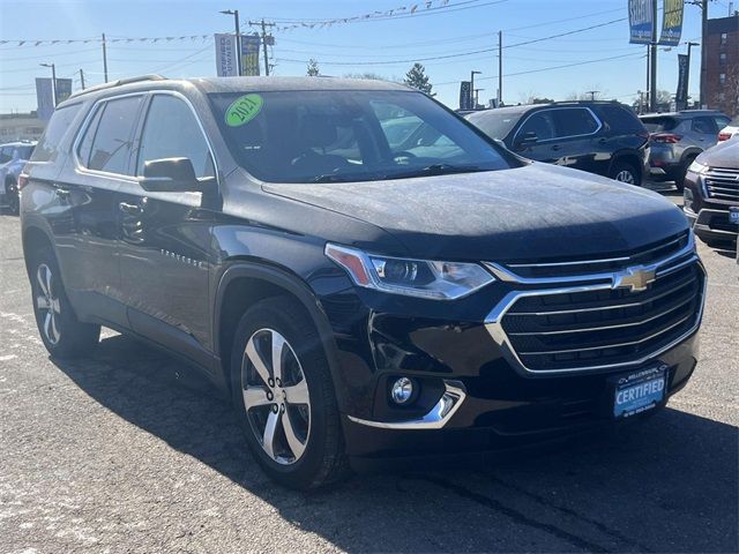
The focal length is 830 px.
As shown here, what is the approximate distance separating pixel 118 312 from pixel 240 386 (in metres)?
1.51

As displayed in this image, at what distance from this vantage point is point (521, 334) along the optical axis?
3141 millimetres

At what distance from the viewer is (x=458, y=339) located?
10.1 feet

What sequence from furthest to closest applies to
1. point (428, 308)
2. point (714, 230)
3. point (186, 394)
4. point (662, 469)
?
point (714, 230) → point (186, 394) → point (662, 469) → point (428, 308)

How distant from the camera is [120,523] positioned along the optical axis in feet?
11.7

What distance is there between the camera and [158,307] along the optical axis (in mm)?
4578

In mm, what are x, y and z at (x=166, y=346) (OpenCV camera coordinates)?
(-1135, 391, 4672)

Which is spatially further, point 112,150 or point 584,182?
point 112,150

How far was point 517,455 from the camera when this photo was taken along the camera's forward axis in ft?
10.8

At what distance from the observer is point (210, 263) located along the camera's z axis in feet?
13.1

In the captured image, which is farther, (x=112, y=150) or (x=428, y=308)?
(x=112, y=150)

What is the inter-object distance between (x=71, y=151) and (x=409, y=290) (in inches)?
145

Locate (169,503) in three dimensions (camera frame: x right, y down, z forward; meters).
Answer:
(-0.90, 1.02, 3.74)

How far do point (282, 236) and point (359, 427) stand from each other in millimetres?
900

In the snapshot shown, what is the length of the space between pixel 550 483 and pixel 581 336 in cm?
83

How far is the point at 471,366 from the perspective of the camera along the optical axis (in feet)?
10.2

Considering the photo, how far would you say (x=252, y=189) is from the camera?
154 inches

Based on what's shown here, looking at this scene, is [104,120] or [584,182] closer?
[584,182]

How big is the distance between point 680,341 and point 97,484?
2.77 m

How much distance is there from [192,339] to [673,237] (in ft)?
7.93

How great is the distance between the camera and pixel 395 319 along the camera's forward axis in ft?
10.2

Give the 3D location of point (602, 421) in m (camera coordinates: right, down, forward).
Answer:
(0.93, 0.58, 3.33)

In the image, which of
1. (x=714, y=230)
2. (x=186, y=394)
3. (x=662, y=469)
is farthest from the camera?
(x=714, y=230)
